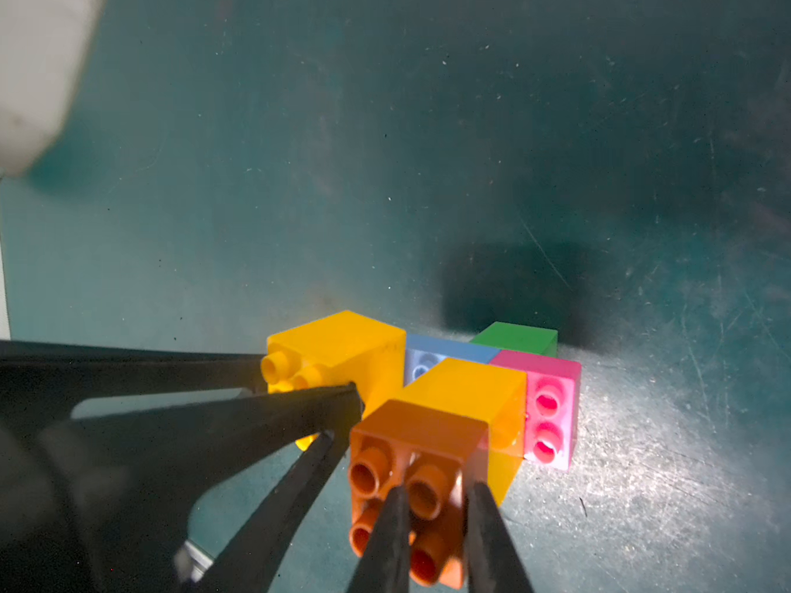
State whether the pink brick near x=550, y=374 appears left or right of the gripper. Right, that's it.
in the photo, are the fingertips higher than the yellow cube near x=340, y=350 No.
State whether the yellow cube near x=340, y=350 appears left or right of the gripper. Left, that's it.
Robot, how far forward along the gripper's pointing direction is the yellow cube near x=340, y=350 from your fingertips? Something like 0.051 m.
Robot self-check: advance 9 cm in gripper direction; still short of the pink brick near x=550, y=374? No
